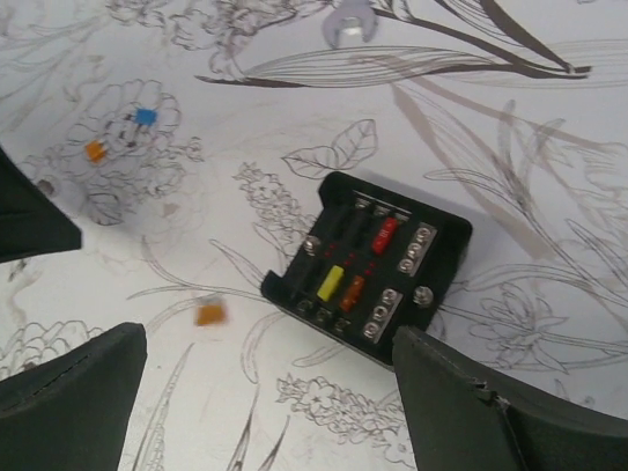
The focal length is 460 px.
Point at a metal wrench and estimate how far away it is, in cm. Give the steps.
Position in the image: (337, 17)
Opposite edges: (323, 24), (376, 24)
Size in pixels = 376 − 323 = 53 px
True size ≈ 4.1 cm
Distance from the camera = focal length × true size / size in pixels = 460 × 4.1 / 53 = 35.6 cm
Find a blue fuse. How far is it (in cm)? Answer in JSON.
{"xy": [145, 116], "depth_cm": 37.3}
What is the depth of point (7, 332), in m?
0.344
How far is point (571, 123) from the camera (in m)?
0.265
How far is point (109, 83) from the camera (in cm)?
39.9
